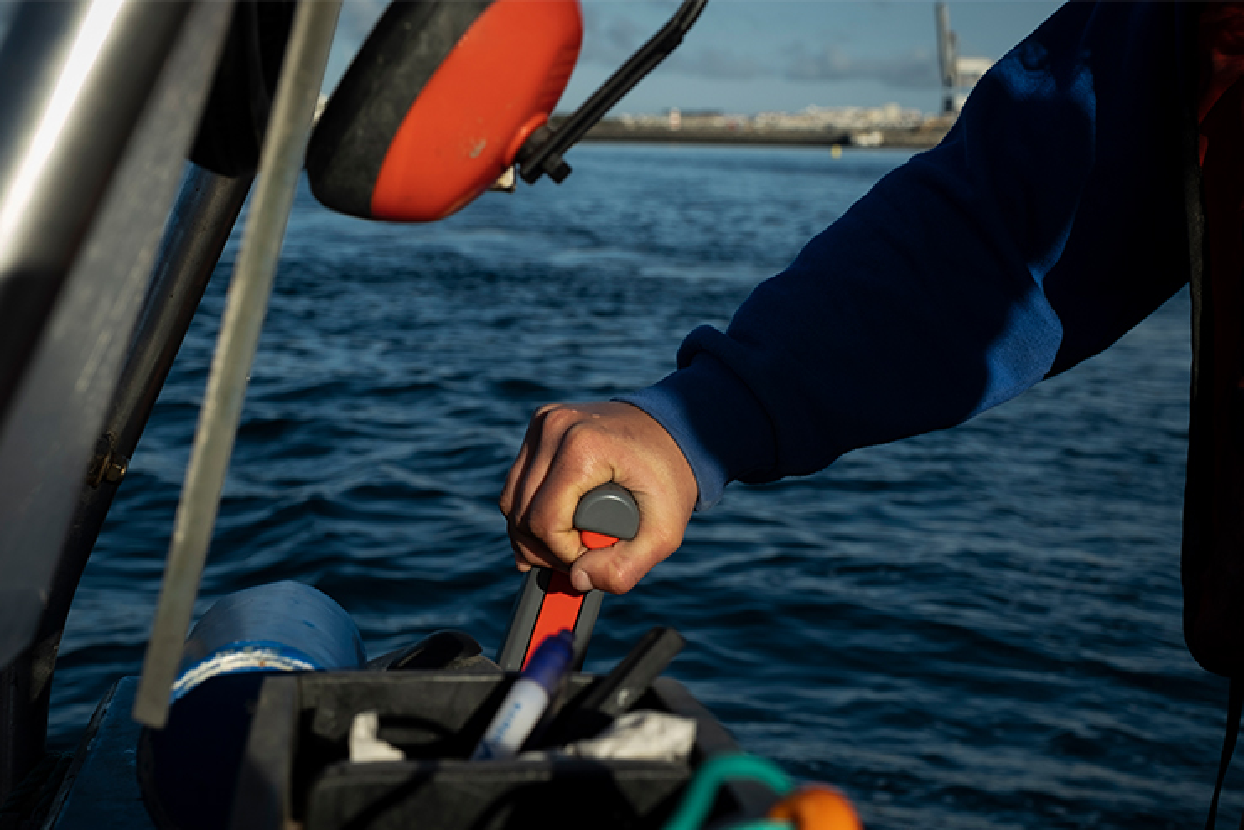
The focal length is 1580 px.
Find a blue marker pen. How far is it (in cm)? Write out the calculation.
Position in the image: (527, 700)
Opposite edges: (487, 760), (570, 632)
Apparent size = sqrt((570 - 487)**2 + (760 - 632)**2) = 153 px
True size ~ 10.5 cm
Depth = focal length * true size / apparent size = 1580 * 10.5 / 153 = 108.4 cm
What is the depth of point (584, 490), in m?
1.507
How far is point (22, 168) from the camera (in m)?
0.936
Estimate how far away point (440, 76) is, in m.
1.081
